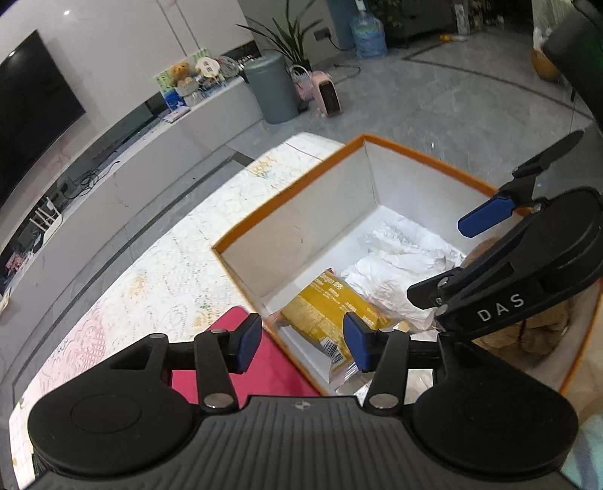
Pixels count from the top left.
Which is closest to the camera between the point at (132, 151) and the point at (478, 124)? The point at (478, 124)
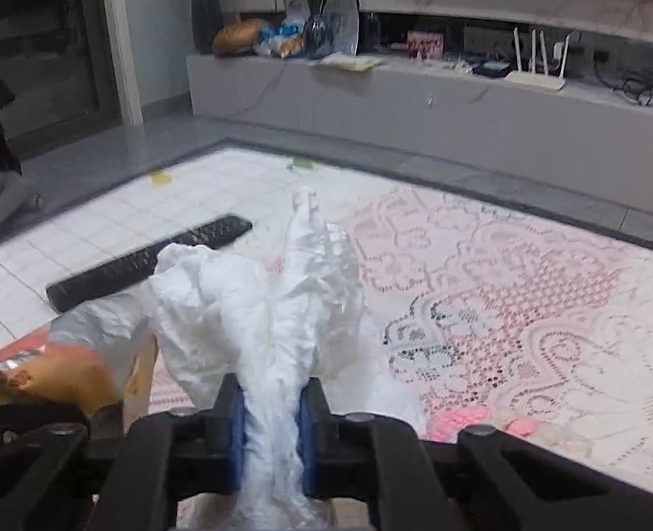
Which is closest to the camera between the point at (24, 213) and the point at (61, 24)? The point at (24, 213)
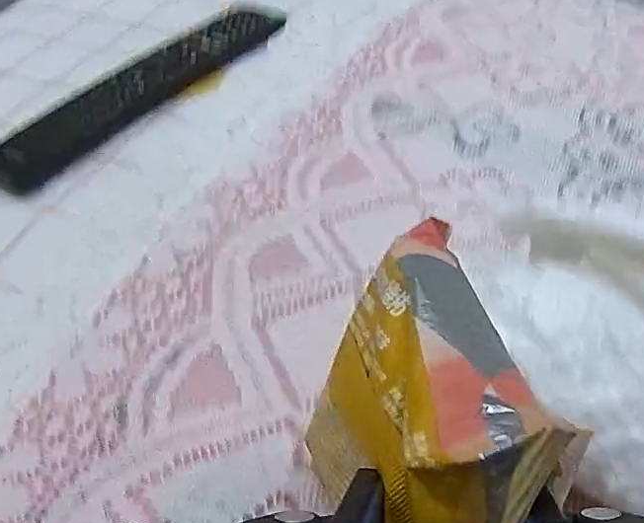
Which is closest to the camera between the point at (269, 456) and the point at (279, 7)? The point at (269, 456)
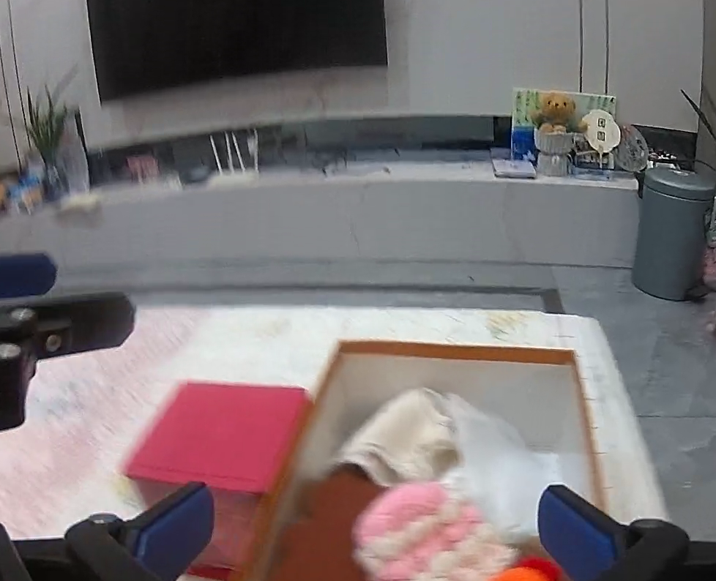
Which is closest to the camera between the point at (600, 235) and the point at (280, 345)? The point at (280, 345)
